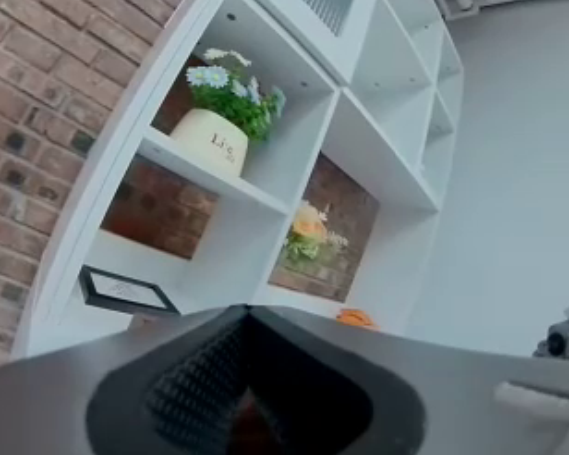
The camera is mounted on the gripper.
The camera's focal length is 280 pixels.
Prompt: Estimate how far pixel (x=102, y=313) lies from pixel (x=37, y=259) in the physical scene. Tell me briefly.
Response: 29.3 cm or so.

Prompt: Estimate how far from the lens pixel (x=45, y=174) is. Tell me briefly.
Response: 42.9 cm.

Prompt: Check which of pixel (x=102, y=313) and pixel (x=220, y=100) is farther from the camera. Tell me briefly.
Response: Farther: pixel (x=220, y=100)

